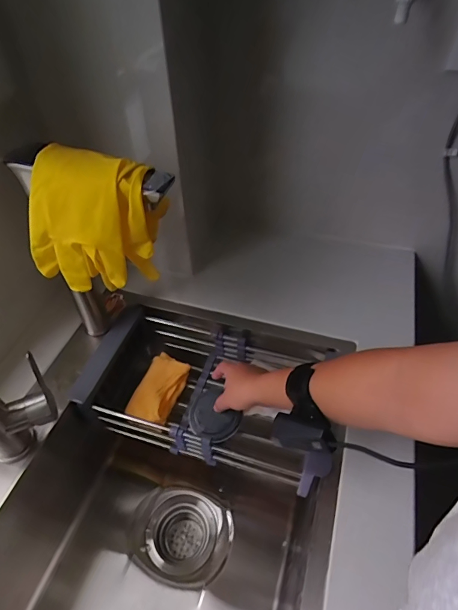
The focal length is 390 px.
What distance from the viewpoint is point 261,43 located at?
0.824 metres

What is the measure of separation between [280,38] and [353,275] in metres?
0.514

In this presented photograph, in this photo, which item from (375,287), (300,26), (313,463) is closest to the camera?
(313,463)

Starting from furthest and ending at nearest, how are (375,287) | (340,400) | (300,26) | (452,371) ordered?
(375,287), (300,26), (340,400), (452,371)

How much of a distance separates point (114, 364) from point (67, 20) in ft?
1.567

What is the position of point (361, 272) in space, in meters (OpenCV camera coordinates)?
(0.288, -0.071, 0.851)

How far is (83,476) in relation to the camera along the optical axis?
789mm

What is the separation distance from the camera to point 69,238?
0.431 metres

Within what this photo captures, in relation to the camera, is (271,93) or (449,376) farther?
(271,93)

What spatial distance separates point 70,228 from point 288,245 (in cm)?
56.8

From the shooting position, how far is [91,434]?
2.621ft

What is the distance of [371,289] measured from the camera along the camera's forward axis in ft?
2.873

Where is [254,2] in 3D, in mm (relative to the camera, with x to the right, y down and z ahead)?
(47, -554, 715)

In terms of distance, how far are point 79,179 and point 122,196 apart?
0.045 meters

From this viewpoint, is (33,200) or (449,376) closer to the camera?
(449,376)

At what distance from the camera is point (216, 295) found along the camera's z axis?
1057 millimetres

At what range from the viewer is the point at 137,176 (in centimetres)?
39.5

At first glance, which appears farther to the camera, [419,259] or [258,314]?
[258,314]

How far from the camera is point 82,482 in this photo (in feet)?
2.581

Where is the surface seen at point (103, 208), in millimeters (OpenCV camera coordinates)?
(-130, -101, 407)

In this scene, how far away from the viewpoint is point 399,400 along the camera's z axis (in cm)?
34.4

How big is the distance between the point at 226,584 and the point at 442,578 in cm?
46.9

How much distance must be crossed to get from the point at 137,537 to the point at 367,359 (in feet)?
1.511
